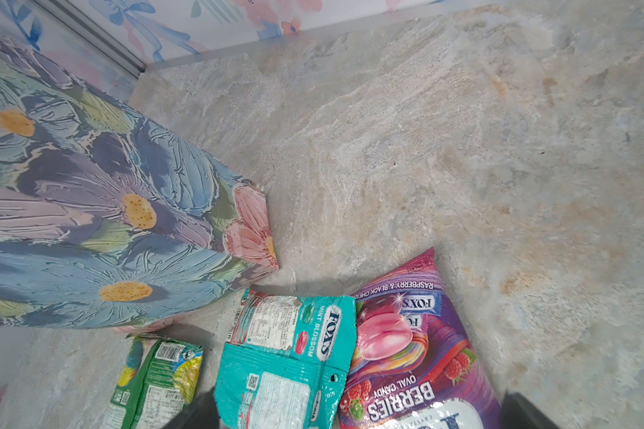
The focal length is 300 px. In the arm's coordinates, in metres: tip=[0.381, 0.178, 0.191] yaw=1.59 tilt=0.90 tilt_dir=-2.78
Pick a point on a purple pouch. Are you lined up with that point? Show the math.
Purple pouch: at (418, 388)
Where the gripper would land if lowered vertically: (434, 381)
Offset right in the image ≈ -0.012 m
Offset up in the image ≈ -0.005 m
Image right, in the arm's axes = (cos(yaw), sin(yaw)) = (cos(1.59), sin(1.59)) = (-0.019, 1.000)
Image up, in the arm's axes = (-sin(yaw), cos(yaw)) = (-1.000, -0.019)
Move = offset right × image right + offset up × image up = -0.012 × (-0.019, 1.000) + (-0.005) × (-1.000, -0.019) = (0.005, -0.012) m
Target = tip + move = (0.381, 0.178) + (0.005, -0.012) = (0.386, 0.166) m
Length of the move = √(0.005² + (-0.012)²) = 0.013 m
Lined up (within 0.02 m)? 0.013 < 0.02, so yes
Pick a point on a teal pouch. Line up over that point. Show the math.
Teal pouch: at (280, 378)
Where the gripper would land if lowered vertically: (434, 381)
Offset right in the image ≈ -0.128 m
Offset up in the image ≈ 0.000 m
Image right, in the arm's axes = (cos(yaw), sin(yaw)) = (cos(1.59), sin(1.59)) = (-0.019, 1.000)
Image up, in the arm's axes = (-sin(yaw), cos(yaw)) = (-1.000, -0.019)
Move = offset right × image right + offset up × image up = -0.128 × (-0.019, 1.000) + 0.000 × (-1.000, -0.019) = (0.002, -0.128) m
Target = tip + move = (0.381, 0.178) + (0.002, -0.128) = (0.383, 0.050) m
Length of the move = √(0.002² + (-0.128)²) = 0.128 m
Lined up to begin with (within 0.02 m)? 0.128 ≥ 0.02, so no
